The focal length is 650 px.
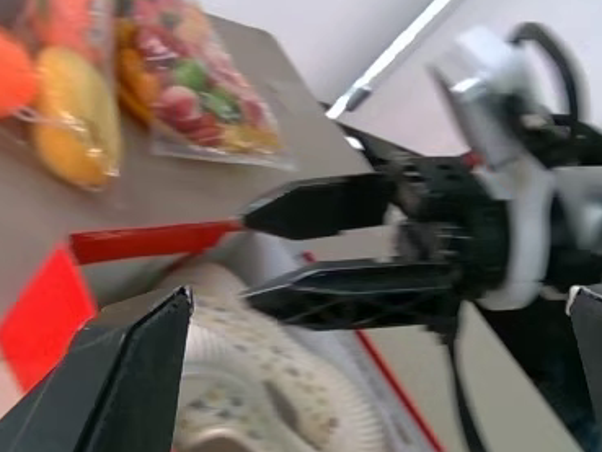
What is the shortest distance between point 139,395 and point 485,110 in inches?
7.55

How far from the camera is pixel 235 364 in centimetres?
31.2

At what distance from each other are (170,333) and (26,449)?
0.103 ft

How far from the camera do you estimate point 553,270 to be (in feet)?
0.851

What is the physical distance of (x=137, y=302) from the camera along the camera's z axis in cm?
9.5

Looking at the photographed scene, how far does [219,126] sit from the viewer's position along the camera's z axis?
19.91 inches

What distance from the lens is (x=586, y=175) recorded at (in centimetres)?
25.8

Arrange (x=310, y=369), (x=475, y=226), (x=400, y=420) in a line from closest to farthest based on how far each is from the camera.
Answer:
1. (x=475, y=226)
2. (x=310, y=369)
3. (x=400, y=420)

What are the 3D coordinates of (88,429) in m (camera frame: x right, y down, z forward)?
(-0.022, 0.021, 0.065)

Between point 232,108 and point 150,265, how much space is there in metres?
0.198

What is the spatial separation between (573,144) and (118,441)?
227 mm

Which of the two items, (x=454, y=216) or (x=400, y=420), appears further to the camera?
(x=400, y=420)

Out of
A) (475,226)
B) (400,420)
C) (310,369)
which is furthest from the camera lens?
(400,420)

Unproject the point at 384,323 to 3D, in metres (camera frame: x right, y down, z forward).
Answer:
(0.034, 0.041, 0.264)

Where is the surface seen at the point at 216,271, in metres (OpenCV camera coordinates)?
(-0.047, 0.026, 0.365)

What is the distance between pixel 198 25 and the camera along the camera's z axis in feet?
1.763

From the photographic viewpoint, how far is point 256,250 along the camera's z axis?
407 mm

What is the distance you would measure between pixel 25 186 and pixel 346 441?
24.2cm

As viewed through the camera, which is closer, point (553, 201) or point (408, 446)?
point (553, 201)

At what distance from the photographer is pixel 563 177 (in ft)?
0.837

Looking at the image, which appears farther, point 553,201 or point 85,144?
point 85,144

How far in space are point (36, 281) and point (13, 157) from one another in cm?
14.4

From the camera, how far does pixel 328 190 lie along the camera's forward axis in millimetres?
287
